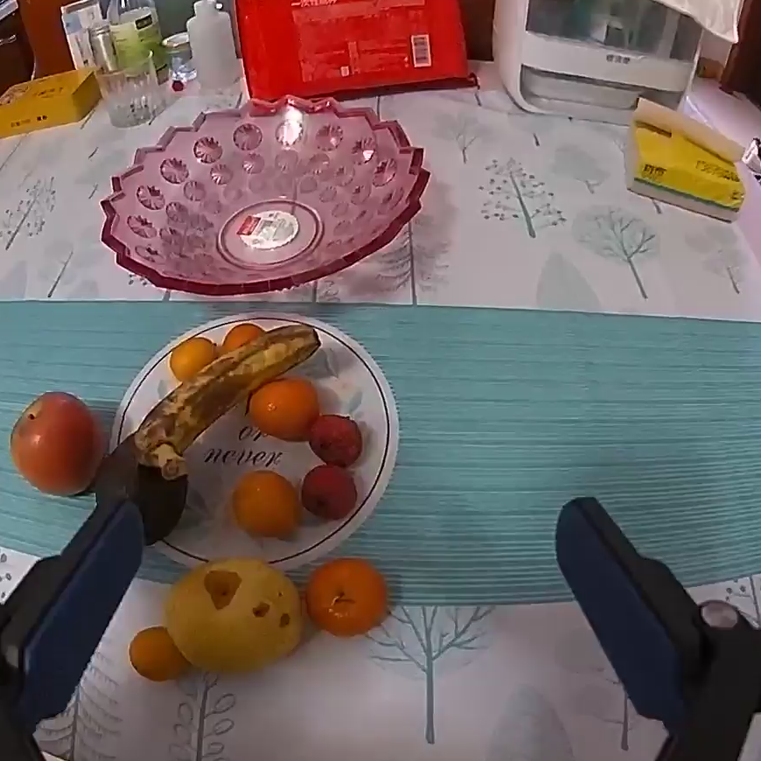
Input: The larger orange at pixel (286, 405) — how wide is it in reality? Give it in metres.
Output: Roughly 0.044 m
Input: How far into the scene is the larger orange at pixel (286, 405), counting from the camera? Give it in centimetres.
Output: Roughly 33.1 cm
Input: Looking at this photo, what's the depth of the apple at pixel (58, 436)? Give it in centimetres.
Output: Roughly 30.4 cm
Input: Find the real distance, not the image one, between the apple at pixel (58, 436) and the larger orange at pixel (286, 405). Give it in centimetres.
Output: Roughly 15.2 cm
